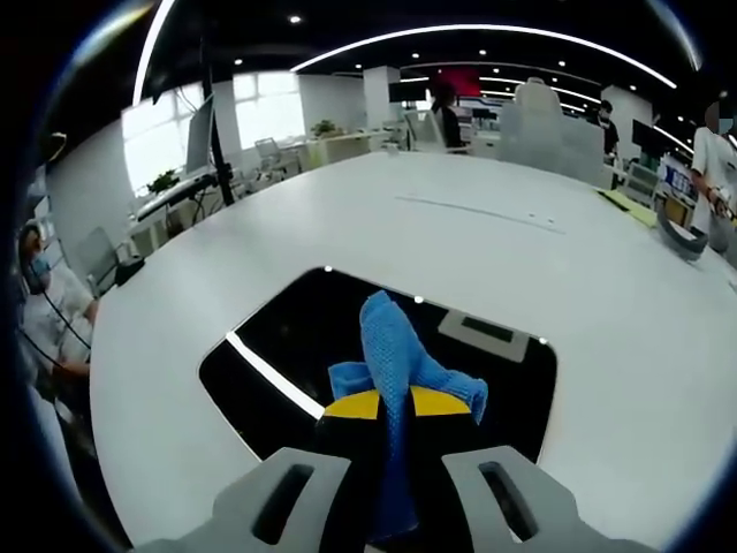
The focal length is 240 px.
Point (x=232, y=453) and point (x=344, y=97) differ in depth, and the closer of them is point (x=232, y=453).
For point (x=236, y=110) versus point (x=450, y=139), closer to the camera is point (x=450, y=139).
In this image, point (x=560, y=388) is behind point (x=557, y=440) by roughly 2.6 cm.
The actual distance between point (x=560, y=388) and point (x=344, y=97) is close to 691.8 cm.
